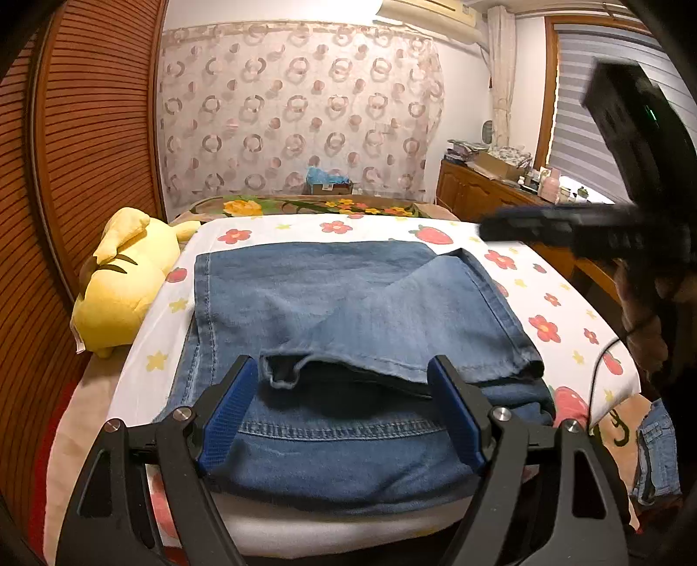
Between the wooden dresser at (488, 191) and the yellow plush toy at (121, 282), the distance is 200.5 cm.
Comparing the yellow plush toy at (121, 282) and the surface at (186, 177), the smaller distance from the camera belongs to the yellow plush toy at (121, 282).
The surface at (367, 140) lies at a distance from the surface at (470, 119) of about 100.2 cm.
